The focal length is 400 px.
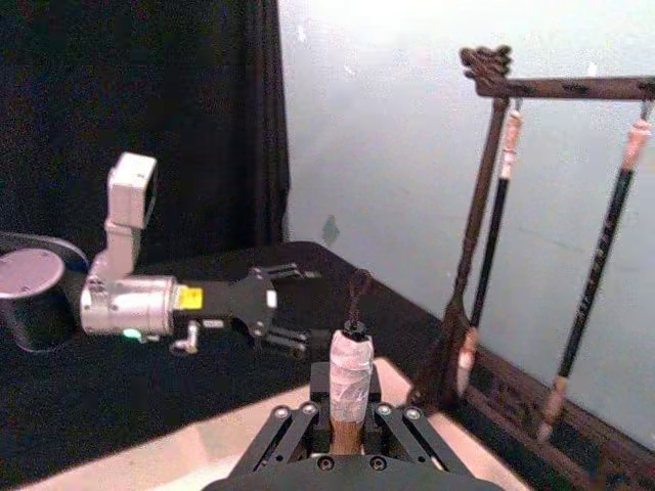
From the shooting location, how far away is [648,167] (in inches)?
14.66

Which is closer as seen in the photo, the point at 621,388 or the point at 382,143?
the point at 621,388

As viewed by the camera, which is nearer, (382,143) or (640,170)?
(640,170)

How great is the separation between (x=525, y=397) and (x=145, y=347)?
46.6cm

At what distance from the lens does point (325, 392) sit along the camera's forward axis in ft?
0.464

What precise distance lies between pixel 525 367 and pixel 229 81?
81.2 centimetres

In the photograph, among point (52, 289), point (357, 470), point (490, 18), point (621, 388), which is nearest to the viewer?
point (357, 470)

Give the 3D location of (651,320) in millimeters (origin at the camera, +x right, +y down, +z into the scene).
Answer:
(319, 73, 391)

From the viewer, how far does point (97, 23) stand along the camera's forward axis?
0.749 meters

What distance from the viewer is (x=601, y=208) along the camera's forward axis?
413 mm

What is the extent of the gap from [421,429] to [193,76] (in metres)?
0.907

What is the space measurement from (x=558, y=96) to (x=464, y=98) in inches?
10.67

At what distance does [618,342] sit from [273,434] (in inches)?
17.45

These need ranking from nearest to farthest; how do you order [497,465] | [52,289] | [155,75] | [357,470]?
[357,470], [52,289], [497,465], [155,75]

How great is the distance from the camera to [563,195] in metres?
0.444

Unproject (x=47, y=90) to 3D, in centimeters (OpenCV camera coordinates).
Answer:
(-51.2, -28.7, 73.6)

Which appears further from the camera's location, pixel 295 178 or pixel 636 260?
pixel 295 178

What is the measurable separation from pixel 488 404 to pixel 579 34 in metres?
0.377

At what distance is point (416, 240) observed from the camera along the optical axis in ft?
2.169

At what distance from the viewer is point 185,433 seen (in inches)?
16.07

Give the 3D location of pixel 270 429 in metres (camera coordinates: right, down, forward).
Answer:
(-0.017, 0.056, 0.122)

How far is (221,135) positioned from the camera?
931 millimetres

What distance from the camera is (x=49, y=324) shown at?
34.9 centimetres
